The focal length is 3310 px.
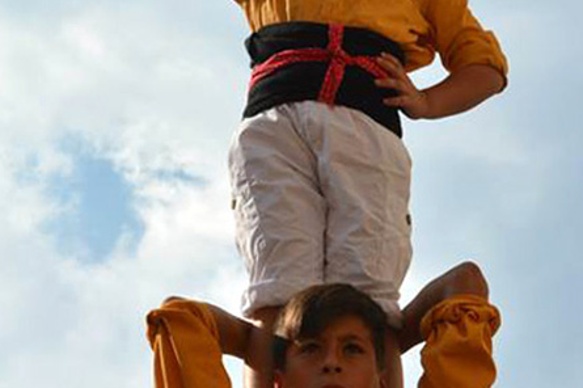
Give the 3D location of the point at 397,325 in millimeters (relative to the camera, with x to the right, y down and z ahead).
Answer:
(401, 497, 12528)

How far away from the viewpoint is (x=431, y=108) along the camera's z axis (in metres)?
13.2

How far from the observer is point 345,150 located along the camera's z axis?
12671 millimetres

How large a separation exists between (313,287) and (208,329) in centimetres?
43

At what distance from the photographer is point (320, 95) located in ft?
42.1

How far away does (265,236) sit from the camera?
12560mm

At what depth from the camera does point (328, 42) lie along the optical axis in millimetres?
12991

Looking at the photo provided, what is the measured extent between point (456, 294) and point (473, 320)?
0.23 metres

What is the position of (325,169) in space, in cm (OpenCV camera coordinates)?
(13, -9, 1265)

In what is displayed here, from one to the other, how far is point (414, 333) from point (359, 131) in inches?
33.5

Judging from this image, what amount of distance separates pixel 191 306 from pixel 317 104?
1.11 m

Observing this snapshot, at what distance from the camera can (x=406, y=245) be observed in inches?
506

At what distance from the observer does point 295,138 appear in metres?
12.8

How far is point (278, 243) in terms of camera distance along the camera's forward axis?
12522mm

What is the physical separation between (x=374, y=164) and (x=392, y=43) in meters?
0.70

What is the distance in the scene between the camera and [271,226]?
12.6 m

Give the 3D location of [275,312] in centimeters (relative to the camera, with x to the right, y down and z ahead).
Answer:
(-6, 44, 1241)

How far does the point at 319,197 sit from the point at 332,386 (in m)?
0.93
